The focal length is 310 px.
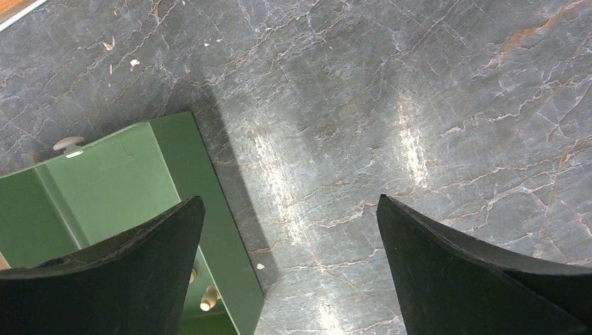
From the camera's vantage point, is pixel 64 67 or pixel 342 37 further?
pixel 64 67

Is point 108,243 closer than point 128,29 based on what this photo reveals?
Yes

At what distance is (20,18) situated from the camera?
25.0 cm

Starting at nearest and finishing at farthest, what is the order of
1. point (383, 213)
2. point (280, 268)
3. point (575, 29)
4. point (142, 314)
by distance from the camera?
point (142, 314) → point (383, 213) → point (575, 29) → point (280, 268)

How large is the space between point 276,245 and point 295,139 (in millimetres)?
98

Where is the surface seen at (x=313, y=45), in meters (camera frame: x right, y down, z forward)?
(0.013, -0.086, 0.217)

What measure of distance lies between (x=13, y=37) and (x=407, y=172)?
0.344 metres

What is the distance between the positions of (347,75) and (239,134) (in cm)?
9.5

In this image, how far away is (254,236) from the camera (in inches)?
10.77

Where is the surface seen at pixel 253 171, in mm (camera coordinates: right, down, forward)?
(-35, 3, 255)

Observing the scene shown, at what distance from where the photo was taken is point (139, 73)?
0.808 ft

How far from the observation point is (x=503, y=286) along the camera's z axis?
2.44 inches

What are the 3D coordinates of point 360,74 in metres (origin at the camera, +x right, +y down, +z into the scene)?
(0.045, -0.066, 0.218)

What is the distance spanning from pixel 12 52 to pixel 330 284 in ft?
1.128

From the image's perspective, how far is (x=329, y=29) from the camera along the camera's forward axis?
0.697 feet

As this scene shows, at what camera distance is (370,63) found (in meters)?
0.214

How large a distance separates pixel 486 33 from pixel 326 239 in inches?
7.41

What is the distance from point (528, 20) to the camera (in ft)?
0.627

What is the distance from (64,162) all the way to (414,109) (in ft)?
1.023

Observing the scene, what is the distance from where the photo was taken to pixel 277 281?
284 mm

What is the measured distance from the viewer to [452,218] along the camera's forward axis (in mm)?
237

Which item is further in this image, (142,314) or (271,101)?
(271,101)

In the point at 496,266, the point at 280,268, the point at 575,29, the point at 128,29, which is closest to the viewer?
the point at 496,266
